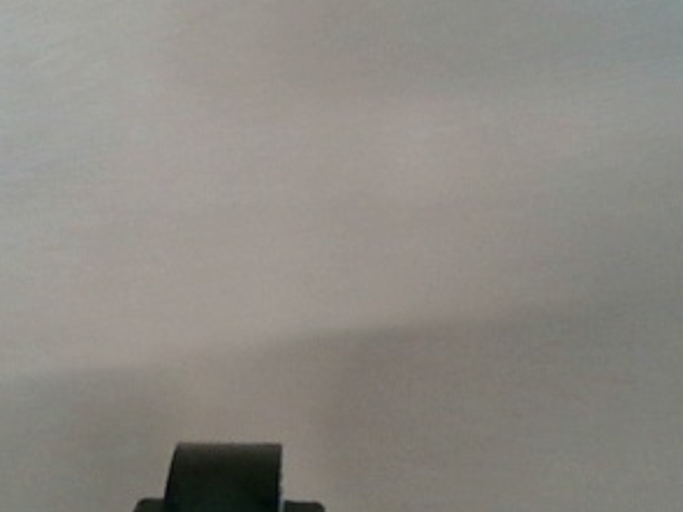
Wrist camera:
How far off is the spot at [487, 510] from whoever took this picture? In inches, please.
8.8

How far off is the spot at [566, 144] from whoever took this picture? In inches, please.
8.0

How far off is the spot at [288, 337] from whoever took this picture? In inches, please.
8.2

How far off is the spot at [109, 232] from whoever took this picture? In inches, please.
7.9

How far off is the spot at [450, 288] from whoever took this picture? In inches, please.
8.2

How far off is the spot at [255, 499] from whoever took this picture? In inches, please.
5.4

